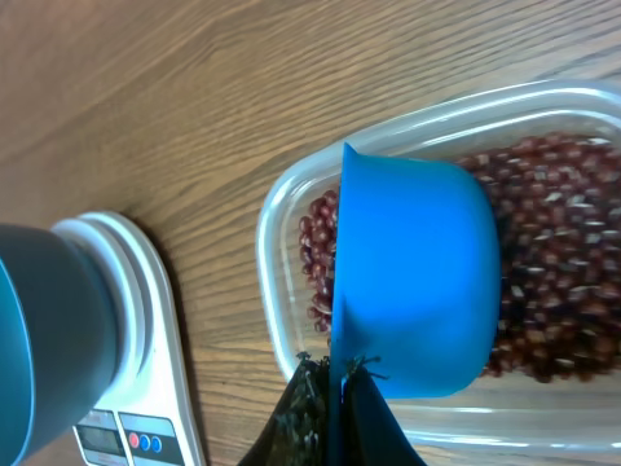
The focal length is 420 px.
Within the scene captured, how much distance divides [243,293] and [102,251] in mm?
106

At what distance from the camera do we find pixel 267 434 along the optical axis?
0.063 metres

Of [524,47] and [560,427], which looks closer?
[560,427]

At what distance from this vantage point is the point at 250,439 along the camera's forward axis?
30.1 centimetres

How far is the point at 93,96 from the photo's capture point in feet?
1.230

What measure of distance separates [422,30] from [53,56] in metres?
0.358

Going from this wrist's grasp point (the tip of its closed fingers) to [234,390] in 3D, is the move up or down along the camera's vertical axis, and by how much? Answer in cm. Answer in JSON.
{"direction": "down", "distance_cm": 7.8}

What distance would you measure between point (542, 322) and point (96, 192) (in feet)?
1.201

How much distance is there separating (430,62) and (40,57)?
0.388 meters

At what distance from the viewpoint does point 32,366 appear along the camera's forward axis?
0.242 meters

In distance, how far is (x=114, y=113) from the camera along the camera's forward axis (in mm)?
360

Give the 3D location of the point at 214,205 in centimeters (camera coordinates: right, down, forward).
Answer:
(-6.7, -2.0, 30.3)

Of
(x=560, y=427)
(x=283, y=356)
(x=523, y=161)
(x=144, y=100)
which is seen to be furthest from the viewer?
(x=144, y=100)

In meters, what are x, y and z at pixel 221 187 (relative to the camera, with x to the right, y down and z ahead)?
(-0.061, -0.032, 0.298)

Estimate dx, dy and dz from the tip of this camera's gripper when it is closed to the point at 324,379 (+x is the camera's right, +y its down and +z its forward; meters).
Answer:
(-0.005, -0.006, -0.013)

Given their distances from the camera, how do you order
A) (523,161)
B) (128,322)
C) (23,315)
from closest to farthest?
(523,161)
(23,315)
(128,322)

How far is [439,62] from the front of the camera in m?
0.207

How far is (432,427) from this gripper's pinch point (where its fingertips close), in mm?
79

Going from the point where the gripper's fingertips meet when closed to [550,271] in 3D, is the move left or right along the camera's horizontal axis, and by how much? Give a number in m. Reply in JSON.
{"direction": "right", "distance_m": 0.083}

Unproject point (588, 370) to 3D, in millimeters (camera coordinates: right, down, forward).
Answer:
(100, 50, 143)

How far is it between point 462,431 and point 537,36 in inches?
6.75

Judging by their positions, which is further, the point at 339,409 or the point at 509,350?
the point at 509,350

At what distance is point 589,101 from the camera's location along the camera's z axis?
117 millimetres

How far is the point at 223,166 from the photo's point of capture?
0.296m

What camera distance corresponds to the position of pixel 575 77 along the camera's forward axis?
0.572ft

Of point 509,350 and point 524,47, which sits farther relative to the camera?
point 524,47

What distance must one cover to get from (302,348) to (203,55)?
22.0 cm
